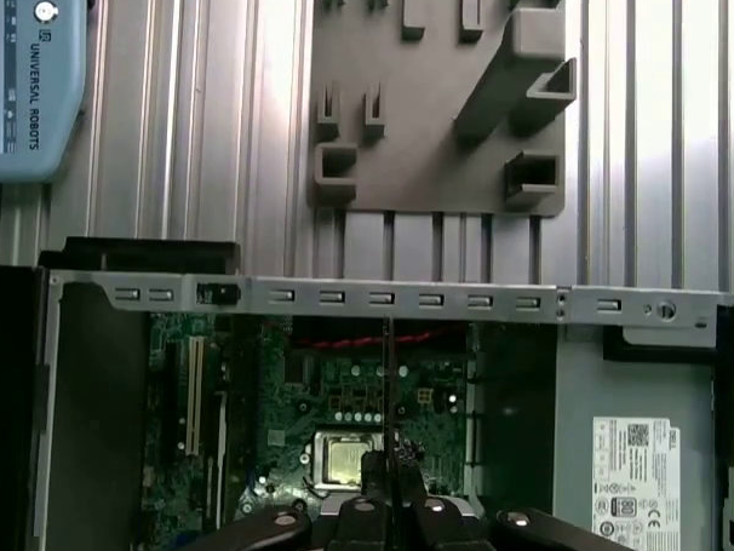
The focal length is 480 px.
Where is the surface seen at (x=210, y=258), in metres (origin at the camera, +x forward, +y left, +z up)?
(0.232, 0.076, 0.008)

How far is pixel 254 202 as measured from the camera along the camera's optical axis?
384 mm

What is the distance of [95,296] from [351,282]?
0.530 feet

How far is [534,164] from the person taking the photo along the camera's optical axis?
0.36 metres

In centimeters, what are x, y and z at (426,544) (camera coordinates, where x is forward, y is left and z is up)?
(10.0, -1.3, -5.7)

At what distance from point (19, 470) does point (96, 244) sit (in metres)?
0.11

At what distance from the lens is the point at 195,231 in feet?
1.25

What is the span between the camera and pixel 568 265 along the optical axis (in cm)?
39.0

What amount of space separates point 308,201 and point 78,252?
0.19 meters

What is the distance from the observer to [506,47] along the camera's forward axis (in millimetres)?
255

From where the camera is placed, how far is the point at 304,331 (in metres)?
0.23

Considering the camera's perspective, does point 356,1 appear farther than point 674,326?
Yes

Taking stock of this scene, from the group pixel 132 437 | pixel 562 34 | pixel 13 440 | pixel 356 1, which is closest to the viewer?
pixel 13 440

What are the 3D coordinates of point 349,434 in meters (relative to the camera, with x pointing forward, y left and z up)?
(0.360, 0.013, -0.119)

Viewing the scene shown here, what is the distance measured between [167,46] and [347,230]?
0.693 feet

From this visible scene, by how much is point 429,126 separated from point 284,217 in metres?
0.14

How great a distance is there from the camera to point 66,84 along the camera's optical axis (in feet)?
1.14

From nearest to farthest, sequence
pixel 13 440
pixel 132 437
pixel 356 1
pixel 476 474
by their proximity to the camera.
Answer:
pixel 13 440
pixel 132 437
pixel 476 474
pixel 356 1

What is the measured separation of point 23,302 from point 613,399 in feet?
0.90

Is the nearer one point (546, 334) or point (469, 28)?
point (546, 334)

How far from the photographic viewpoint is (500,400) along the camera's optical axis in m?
0.32

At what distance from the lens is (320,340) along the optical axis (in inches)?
8.82

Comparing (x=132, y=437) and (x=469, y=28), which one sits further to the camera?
(x=469, y=28)
